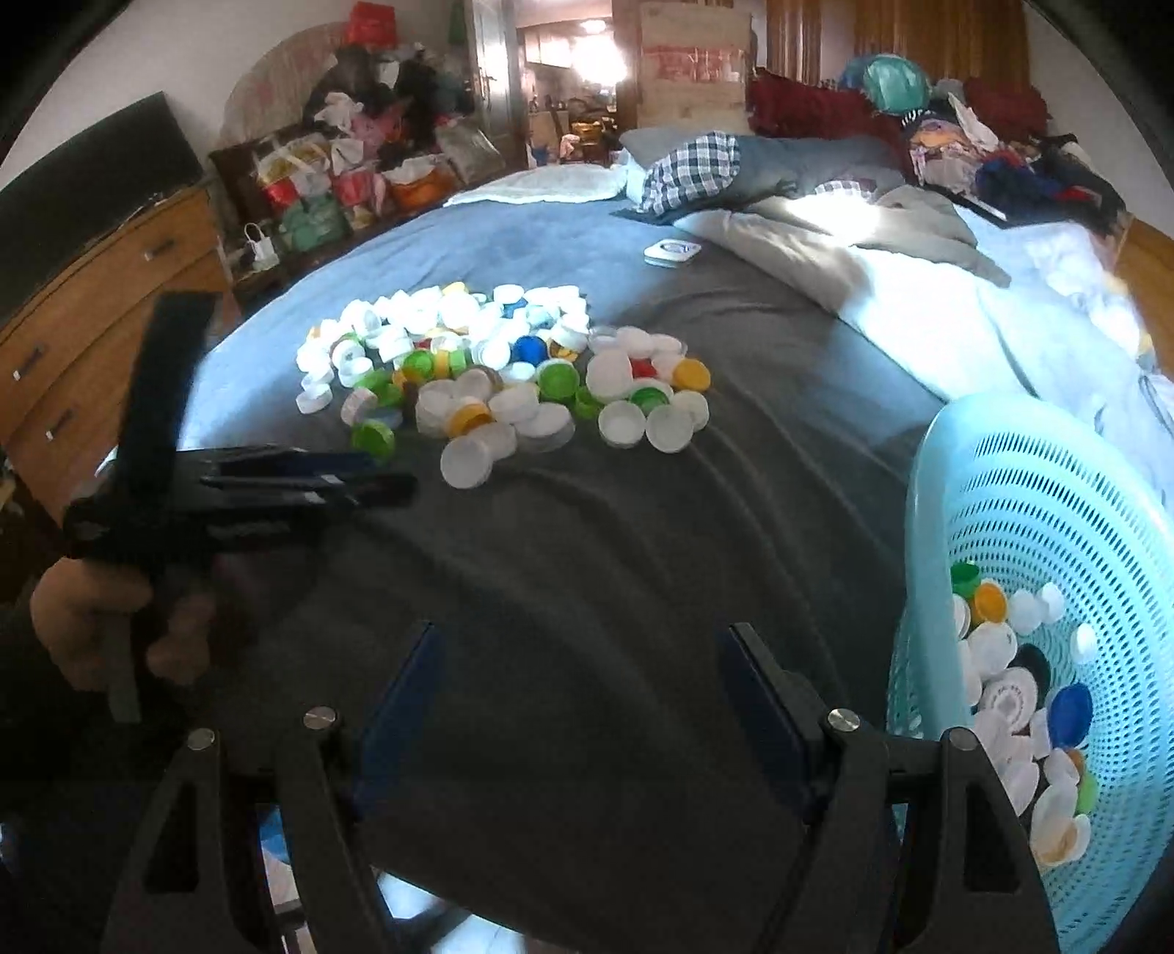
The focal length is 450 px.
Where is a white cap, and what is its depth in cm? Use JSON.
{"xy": [467, 461], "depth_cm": 26.7}
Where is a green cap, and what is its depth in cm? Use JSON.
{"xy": [373, 435], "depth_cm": 28.0}
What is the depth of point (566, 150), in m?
2.985
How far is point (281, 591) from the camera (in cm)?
21.5
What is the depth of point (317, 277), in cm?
58.1
